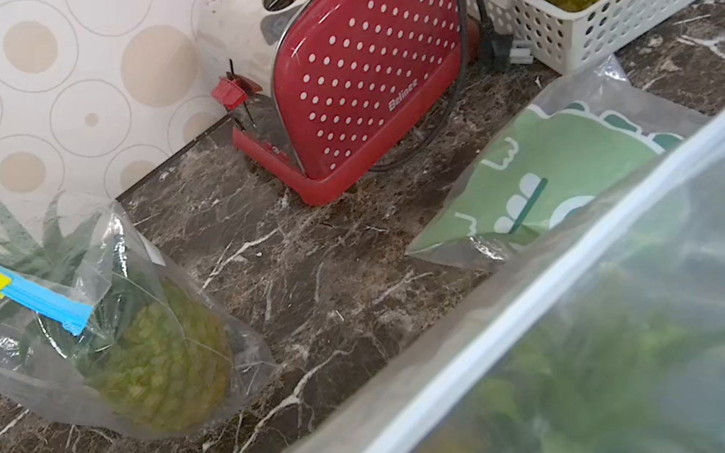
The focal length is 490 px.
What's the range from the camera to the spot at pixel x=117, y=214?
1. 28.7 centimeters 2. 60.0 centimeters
1.
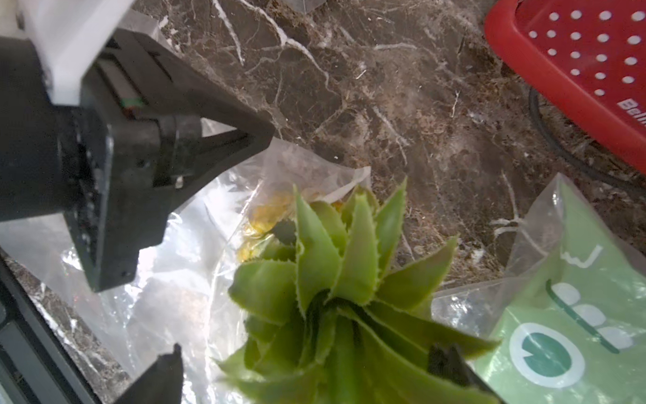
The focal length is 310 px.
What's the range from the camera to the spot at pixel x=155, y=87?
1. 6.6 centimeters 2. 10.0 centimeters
2.
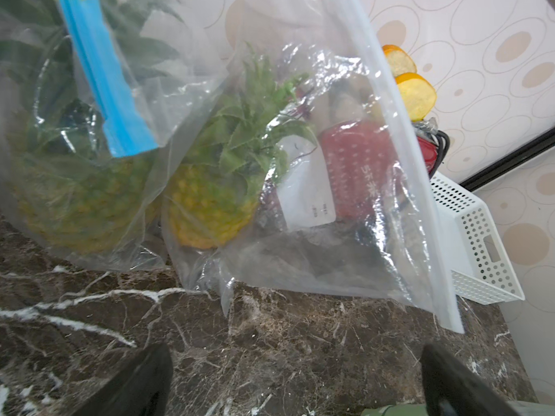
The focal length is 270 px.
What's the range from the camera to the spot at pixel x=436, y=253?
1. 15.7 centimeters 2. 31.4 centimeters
1.
